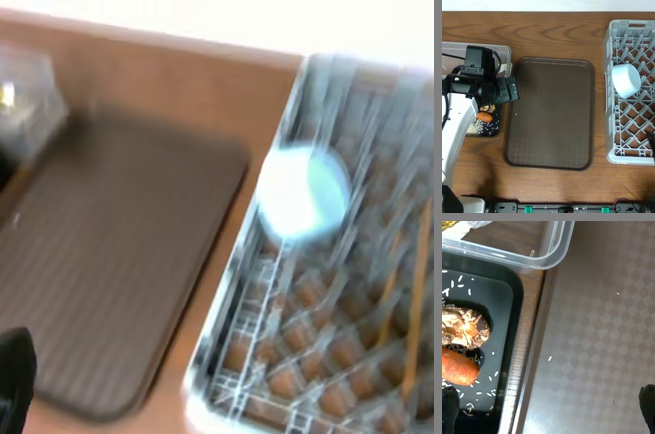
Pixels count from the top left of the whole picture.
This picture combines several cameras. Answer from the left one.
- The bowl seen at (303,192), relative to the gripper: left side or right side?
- right
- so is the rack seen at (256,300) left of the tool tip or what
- no
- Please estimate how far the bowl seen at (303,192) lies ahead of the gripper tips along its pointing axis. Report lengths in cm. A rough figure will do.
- approx. 33 cm
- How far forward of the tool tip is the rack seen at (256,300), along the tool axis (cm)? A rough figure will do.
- approx. 32 cm
